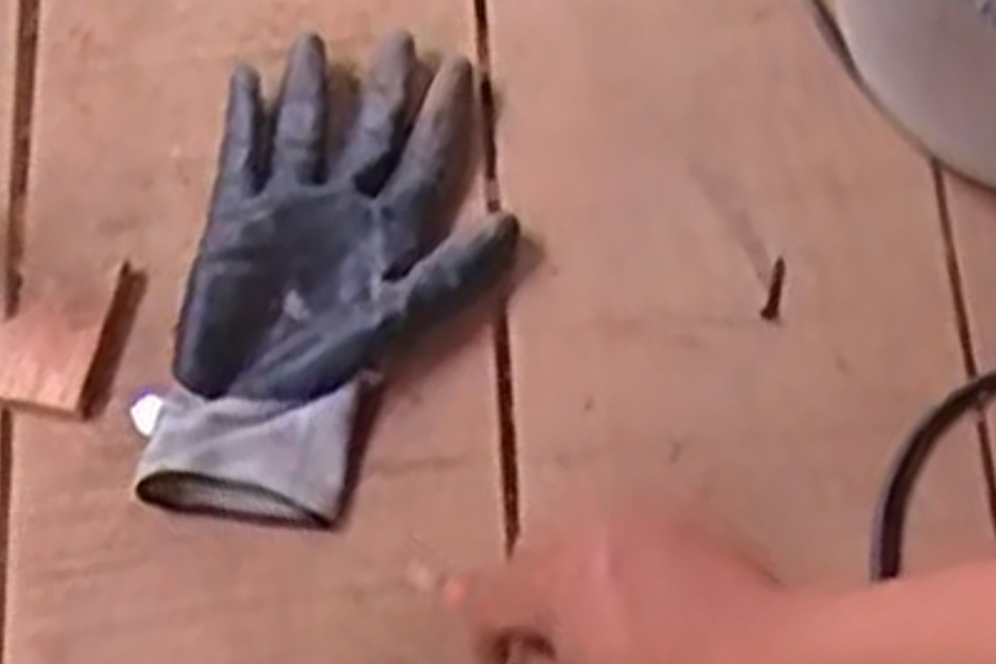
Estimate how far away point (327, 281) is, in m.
0.75
